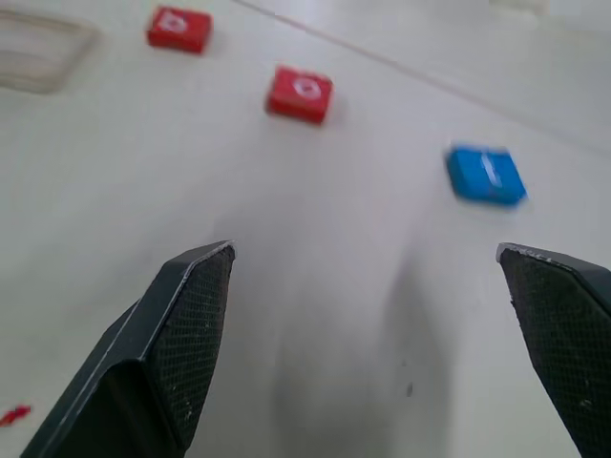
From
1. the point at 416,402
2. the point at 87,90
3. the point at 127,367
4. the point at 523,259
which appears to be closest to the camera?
the point at 127,367

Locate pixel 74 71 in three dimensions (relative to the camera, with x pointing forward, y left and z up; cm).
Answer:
(17.2, 10.5, 7.3)

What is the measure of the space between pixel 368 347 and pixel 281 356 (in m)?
0.029

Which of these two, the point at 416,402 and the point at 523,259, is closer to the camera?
the point at 523,259

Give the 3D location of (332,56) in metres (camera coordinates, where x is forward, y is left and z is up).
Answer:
(0.228, -0.019, 0.104)

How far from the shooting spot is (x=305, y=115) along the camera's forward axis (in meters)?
0.185

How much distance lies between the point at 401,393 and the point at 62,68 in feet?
0.647

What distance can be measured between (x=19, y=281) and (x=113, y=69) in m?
0.116

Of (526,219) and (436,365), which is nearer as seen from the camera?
(436,365)

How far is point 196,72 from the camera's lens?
0.190 meters

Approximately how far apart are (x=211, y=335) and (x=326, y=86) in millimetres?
152

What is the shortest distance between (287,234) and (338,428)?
2.62 inches

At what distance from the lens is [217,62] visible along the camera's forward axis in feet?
0.653

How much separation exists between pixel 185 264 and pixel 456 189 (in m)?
0.140

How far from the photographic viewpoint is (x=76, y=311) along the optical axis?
0.107 m

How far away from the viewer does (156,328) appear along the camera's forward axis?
2.43 inches

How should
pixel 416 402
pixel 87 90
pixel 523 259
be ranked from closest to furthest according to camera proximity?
1. pixel 523 259
2. pixel 416 402
3. pixel 87 90

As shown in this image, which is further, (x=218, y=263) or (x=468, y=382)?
(x=468, y=382)

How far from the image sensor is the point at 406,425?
0.108 metres

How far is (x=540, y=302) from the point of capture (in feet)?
0.267

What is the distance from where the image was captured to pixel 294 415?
0.102 meters

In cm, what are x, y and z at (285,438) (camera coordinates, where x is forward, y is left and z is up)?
(9.7, 0.4, -5.5)

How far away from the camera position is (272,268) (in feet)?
0.423
